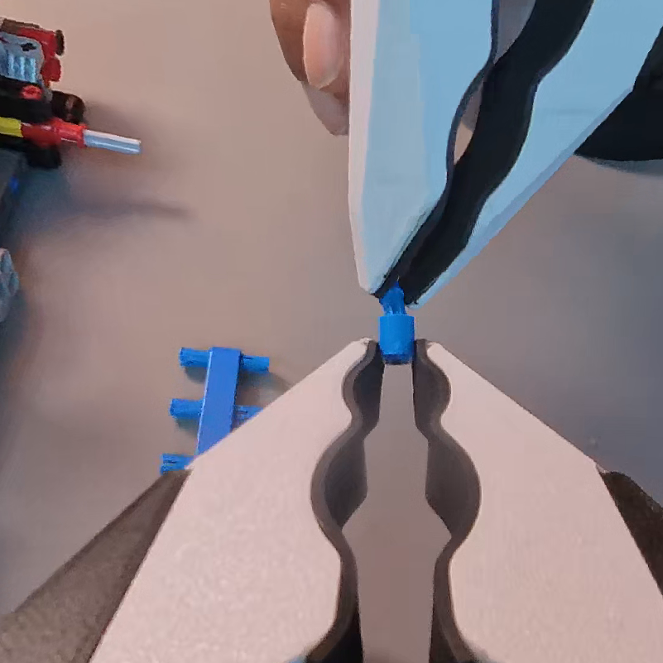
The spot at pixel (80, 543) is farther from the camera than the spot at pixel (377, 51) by 1.4 inches.
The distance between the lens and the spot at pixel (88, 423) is 6.9 inches.
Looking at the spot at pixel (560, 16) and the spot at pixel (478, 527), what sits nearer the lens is the spot at pixel (478, 527).
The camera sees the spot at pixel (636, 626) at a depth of 2.6 inches.
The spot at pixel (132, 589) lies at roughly 3.0 inches from the camera.
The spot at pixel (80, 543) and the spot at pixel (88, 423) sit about 1.2 inches from each other.
